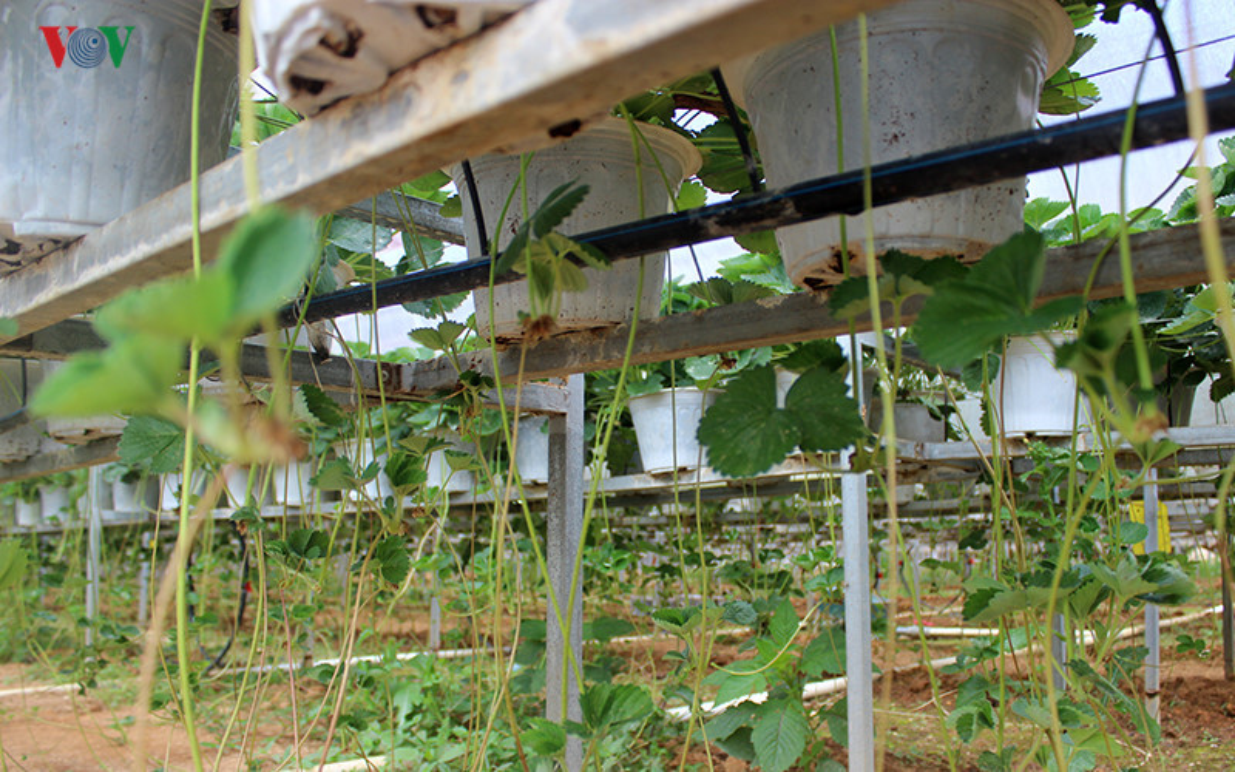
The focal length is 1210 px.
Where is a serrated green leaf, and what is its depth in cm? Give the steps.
Location: (990, 304)
Endpoints: (919, 348), (1044, 269)
Span in pixels = √((1044 - 919)² + (348 - 269)²) = 148 px
Physical span ≈ 8.4 cm
Distance = focal length × physical span / span in pixels = 1210 × 8.4 / 148 = 68.7 cm
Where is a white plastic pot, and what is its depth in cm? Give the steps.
Location: (595, 212)
Endpoints: (477, 311), (678, 135)
Span in pixels = √((678 - 477)² + (311 - 135)²) = 267 px
Physical span ≈ 26.0 cm
Distance = focal length × physical span / span in pixels = 1210 × 26.0 / 267 = 117.8 cm
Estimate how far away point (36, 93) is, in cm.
96.0
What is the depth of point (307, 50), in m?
0.68
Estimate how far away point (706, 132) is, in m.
1.24
